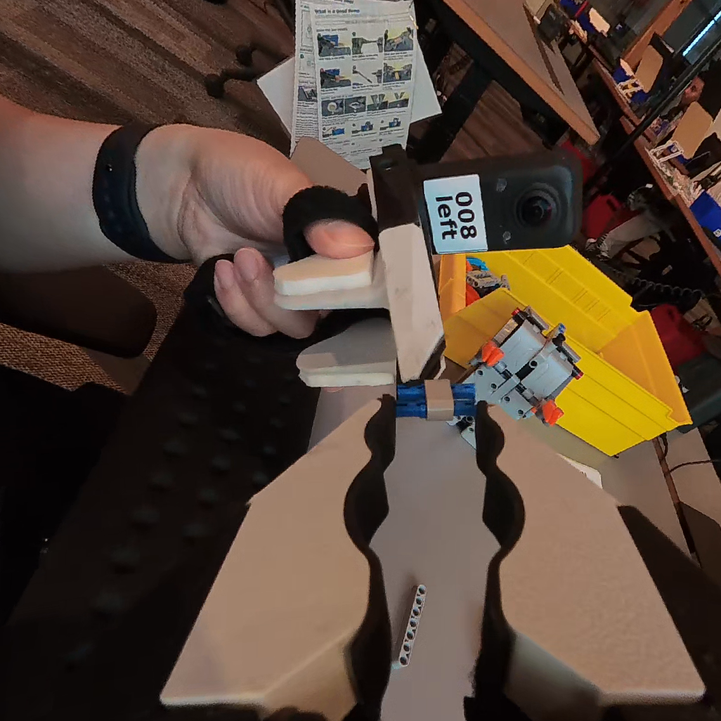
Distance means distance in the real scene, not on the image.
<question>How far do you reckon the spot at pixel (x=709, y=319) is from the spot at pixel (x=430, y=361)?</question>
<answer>403.0 centimeters.</answer>
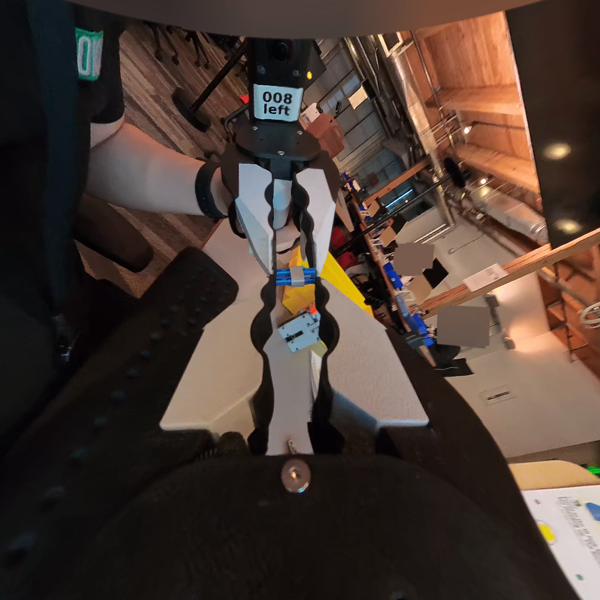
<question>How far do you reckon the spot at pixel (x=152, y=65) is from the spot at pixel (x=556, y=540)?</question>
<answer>354.4 centimeters.</answer>
